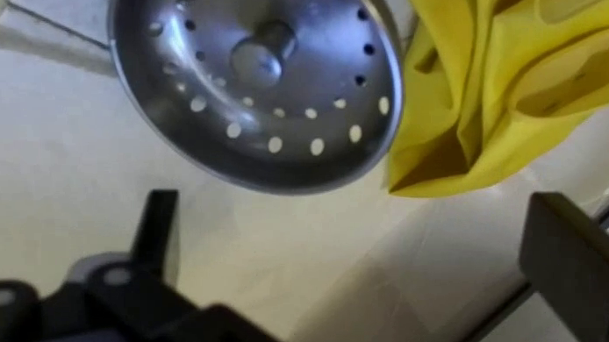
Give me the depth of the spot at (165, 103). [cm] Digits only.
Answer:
18.3
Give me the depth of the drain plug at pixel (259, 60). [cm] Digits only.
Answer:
16.5
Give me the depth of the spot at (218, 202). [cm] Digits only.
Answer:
25.6
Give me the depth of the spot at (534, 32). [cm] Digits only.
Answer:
20.9
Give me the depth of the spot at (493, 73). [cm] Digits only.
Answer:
22.5
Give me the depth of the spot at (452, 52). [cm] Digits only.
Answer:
21.2
